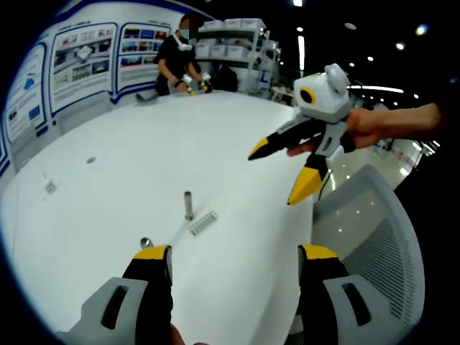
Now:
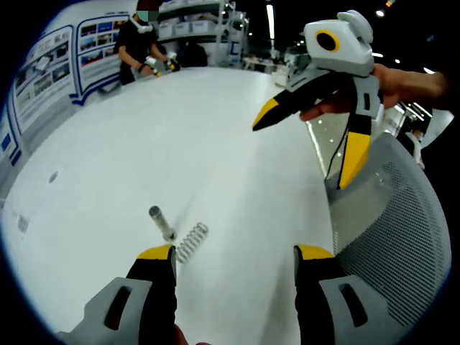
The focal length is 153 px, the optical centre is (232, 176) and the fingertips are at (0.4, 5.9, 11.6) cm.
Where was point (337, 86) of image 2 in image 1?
[318, 130]
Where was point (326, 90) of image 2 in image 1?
[310, 133]
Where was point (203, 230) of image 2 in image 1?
[213, 217]
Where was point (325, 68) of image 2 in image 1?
[308, 116]
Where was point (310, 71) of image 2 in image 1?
[298, 117]
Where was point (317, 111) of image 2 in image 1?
[299, 149]
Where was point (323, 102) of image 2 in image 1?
[307, 142]
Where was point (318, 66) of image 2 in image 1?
[303, 114]
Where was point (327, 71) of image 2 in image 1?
[309, 118]
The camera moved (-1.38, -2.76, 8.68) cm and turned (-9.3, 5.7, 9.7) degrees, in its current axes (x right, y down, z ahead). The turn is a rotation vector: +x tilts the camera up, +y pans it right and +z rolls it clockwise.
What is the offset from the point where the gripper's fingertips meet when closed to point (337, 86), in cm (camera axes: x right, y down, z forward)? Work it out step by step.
In image 1: (318, 130)
Lens distortion: too large to triangulate
Depth by eye: about 12.7 cm
Right of the camera: about 12.6 cm
Down from the camera: about -10.7 cm
From the fingertips = (right, down, depth) - fingertips = (12.6, -10.7, 12.7) - (0.4, 5.9, 11.6) = (12.2, -16.6, 1.1) cm
Between the fingers? no
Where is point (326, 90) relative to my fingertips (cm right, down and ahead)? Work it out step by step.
In image 1: (310, 133)
Lens distortion: too large to triangulate
Depth by eye: about 13.9 cm
Right of the camera: about 11.5 cm
Down from the camera: about -10.5 cm
From the fingertips = (right, down, depth) - fingertips = (11.5, -10.5, 13.9) - (0.4, 5.9, 11.6) = (11.1, -16.4, 2.3) cm
Between the fingers? no
